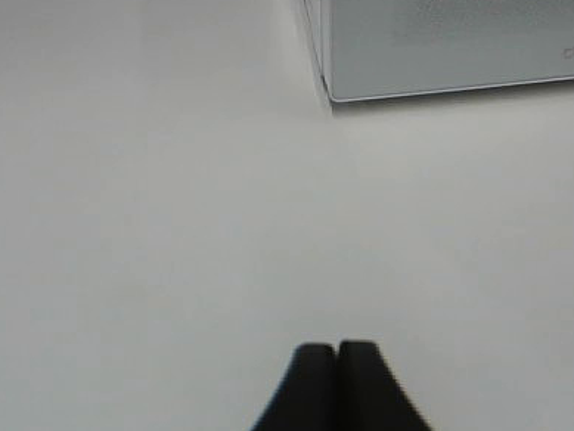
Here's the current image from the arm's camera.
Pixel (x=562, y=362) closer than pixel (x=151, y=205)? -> Yes
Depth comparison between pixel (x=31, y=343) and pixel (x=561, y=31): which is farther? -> pixel (x=561, y=31)
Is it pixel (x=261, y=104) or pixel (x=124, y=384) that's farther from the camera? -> pixel (x=261, y=104)
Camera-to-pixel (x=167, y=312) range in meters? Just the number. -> 0.437
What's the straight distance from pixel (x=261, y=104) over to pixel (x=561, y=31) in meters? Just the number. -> 0.223
